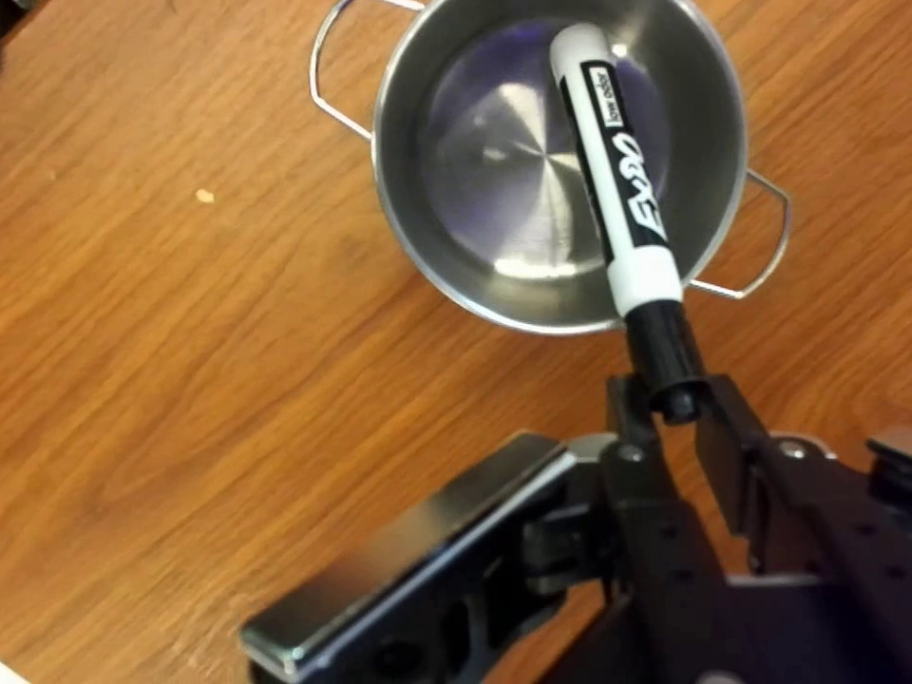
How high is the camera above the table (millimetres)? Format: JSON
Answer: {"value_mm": 248}
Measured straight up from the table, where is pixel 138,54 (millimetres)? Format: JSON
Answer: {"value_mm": 0}
